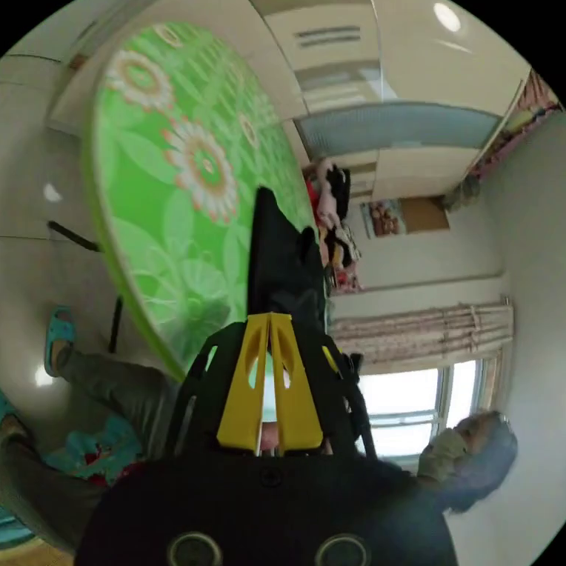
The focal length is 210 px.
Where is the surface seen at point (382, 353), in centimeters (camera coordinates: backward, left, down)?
(-264.2, -142.7, 93.9)

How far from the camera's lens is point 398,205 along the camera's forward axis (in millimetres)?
2890

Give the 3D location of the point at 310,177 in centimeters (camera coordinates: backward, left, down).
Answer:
(-183.7, -26.3, -98.6)

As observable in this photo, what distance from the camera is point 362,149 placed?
166.2 centimetres

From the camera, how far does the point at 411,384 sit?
117.33 inches

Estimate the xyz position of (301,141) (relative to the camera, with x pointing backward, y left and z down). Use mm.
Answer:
(-1542, -171, -1175)

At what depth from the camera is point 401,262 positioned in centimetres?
288.0

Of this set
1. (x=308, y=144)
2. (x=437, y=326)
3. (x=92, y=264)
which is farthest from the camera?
(x=437, y=326)

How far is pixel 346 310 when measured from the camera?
3.03 m

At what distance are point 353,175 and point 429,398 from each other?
147.98 inches

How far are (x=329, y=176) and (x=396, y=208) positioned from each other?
174.2 cm

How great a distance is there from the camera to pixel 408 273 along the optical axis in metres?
2.82

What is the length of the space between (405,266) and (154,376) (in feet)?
10.74

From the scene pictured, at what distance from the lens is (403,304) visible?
2737mm

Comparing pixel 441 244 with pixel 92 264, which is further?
pixel 441 244

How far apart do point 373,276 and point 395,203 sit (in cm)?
121.1

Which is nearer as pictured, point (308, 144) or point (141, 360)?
point (141, 360)

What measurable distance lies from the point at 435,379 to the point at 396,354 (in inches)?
51.47

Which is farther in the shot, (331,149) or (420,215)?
(420,215)

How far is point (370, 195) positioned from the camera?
2.62m

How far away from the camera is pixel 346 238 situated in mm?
2558

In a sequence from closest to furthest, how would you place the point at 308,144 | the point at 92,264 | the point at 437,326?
1. the point at 92,264
2. the point at 308,144
3. the point at 437,326

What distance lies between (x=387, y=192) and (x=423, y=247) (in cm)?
98.2
